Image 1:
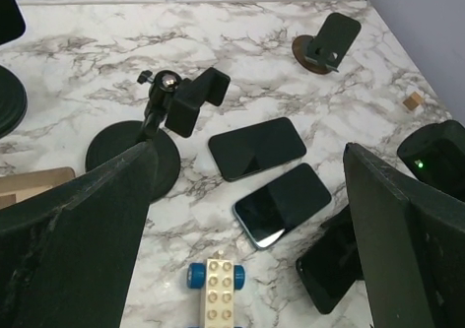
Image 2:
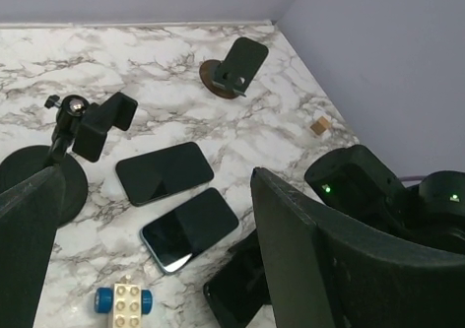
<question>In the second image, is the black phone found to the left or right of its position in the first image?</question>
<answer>left</answer>
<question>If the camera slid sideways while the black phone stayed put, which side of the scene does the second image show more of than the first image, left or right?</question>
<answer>right</answer>
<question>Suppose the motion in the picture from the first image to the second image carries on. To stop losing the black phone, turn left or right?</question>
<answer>left</answer>
